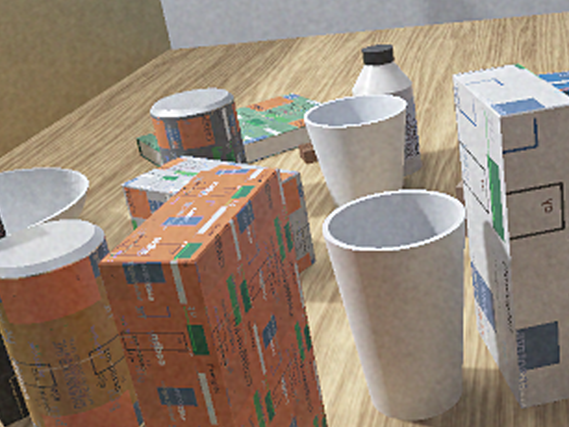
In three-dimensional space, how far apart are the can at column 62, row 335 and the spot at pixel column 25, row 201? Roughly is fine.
0.42 meters
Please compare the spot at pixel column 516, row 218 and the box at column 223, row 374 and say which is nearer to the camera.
the box at column 223, row 374
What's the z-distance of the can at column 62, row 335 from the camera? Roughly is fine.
0.47 meters
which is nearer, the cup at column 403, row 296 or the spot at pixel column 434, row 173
the cup at column 403, row 296
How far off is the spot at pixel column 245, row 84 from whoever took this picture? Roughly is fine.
1.26 meters
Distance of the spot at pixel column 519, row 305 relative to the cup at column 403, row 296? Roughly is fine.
0.06 meters
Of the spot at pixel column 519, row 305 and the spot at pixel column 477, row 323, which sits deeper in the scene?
the spot at pixel column 477, row 323
